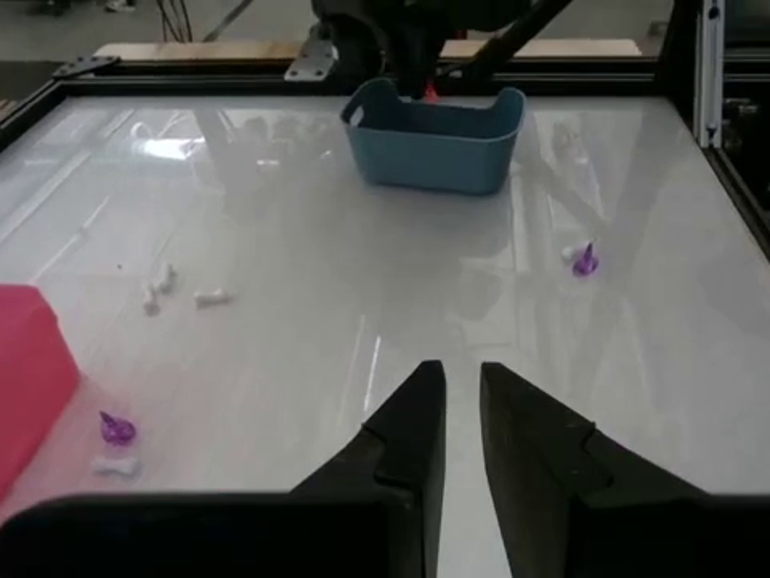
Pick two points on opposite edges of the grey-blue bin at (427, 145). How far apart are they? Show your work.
Actual size ~ 13.7 cm
Edge pixels: (347, 130), (513, 143)
Size in pixels = sqrt((513 - 347)**2 + (143 - 130)**2) = 167 px
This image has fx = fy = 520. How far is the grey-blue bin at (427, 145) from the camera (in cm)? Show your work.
Depth = focal length * actual size / size in pixels = 520 * 13.7 / 167 = 42.7 cm
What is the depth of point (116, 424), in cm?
30.1
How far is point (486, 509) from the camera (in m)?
0.266
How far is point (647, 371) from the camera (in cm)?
32.3
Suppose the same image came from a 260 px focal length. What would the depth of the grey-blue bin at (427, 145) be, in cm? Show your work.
Depth = focal length * actual size / size in pixels = 260 * 13.7 / 167 = 21.3 cm
